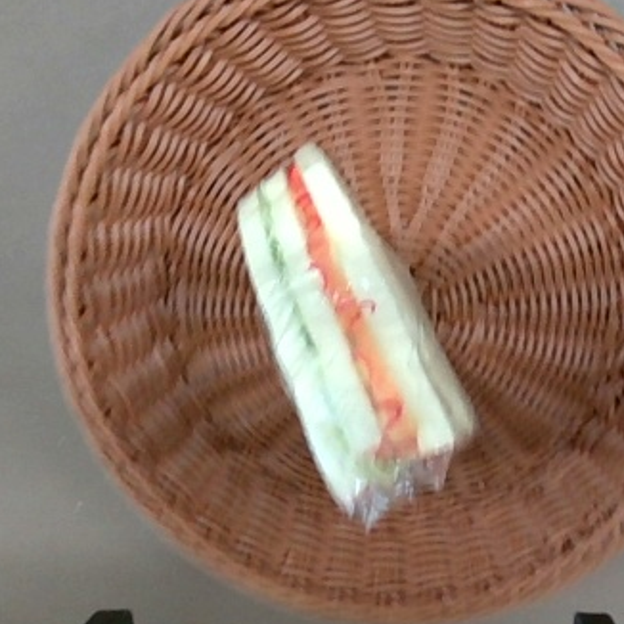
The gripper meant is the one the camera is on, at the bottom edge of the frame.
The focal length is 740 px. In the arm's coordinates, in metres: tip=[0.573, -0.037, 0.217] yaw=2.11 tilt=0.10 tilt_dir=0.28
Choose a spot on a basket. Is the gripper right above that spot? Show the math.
Basket: at (527, 154)
Spot straight below the gripper: (384, 469)
Error right in the image ≈ 0.060 m
Error up in the image ≈ 0.105 m
Image right, in the arm's axes = (cos(yaw), sin(yaw)) = (cos(2.11), sin(2.11)) = (-0.513, 0.858)
Image up, in the arm's axes = (-sin(yaw), cos(yaw)) = (-0.858, -0.513)
Move = error right · image right + error up · image up = 0.060 · (-0.513, 0.858) + 0.105 · (-0.858, -0.513) = (-0.121, -0.002) m
Target = tip + move = (0.573, -0.037) + (-0.121, -0.002) = (0.452, -0.039) m
Distance to move = √((-0.121)² + (-0.002)²) = 0.121 m
Lined up (within 0.02 m)? 0.121 ≥ 0.02, so no
